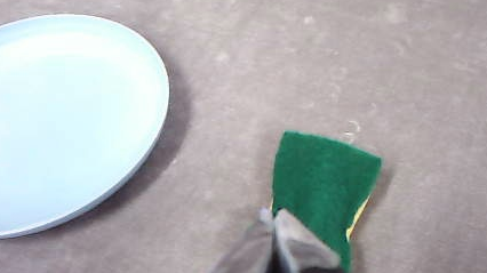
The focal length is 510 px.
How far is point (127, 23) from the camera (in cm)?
46.9
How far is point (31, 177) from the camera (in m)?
0.363
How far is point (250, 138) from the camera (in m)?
0.384
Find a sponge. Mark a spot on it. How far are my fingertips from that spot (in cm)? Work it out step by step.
Where the fingertips would meet: at (279, 252), depth ≈ 12.3 cm
Sponge: at (324, 182), depth ≈ 31.7 cm
Forward = object depth − fingertip depth = 31.7 − 12.3 = 19.4 cm
Right of the fingertips ≈ 2.9 cm
Down from the fingertips ≈ 0.3 cm
Straight-line distance = √(forward² + right² + down²) = √(19.4² + 2.9² + 0.3²) = 19.6 cm
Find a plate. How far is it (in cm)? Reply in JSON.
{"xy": [31, 121], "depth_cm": 39.4}
